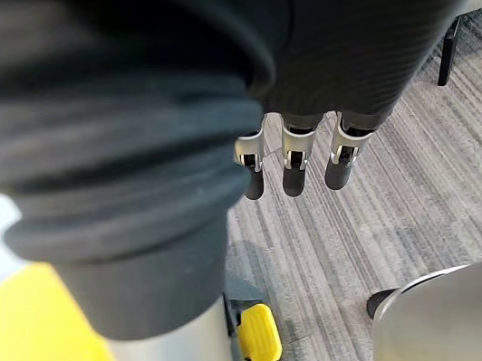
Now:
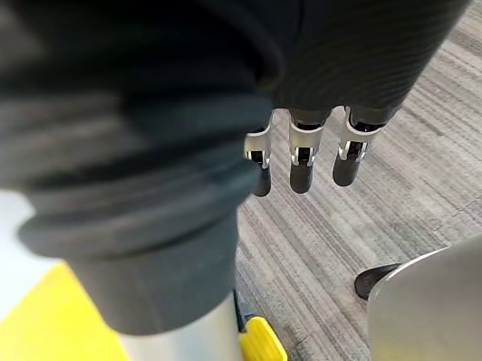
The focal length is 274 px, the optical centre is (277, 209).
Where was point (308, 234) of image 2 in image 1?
[332, 239]
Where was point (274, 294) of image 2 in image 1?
[285, 287]
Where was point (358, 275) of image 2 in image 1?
[371, 294]
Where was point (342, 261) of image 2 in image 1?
[358, 276]
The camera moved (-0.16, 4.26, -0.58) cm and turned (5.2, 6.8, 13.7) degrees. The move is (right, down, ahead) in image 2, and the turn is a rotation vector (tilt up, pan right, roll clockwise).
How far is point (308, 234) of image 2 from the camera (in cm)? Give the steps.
Match in image 1: (332, 239)
Lens distortion: small
Without the rotation = (332, 239) rotated by (-5.2, -6.8, -13.7) degrees = (308, 253)
Disparity in y = 253 - 234 = 19 px
Pixels from centre = 253 - 209 = 44 px
Depth = (focal length * move down - pixels from centre * move ahead) / disparity = (274 * 4.26 - 44 * (-0.58)) / 19 = (1167.24 - (-25.52)) / 19 = 1192.76 / 19 = 62.8 cm
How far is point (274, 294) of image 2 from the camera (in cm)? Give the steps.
Match in image 1: (285, 287)
Lens distortion: small
Without the rotation = (285, 287) rotated by (-5.2, -6.8, -13.7) degrees = (274, 314)
Disparity in y = 314 - 294 = 20 px
Pixels from centre = 314 - 209 = 105 px
Depth = (focal length * move down - pixels from centre * move ahead) / disparity = (274 * 4.26 - 105 * (-0.58)) / 20 = (1167.24 - (-60.9)) / 20 = 1228.14 / 20 = 61.4 cm
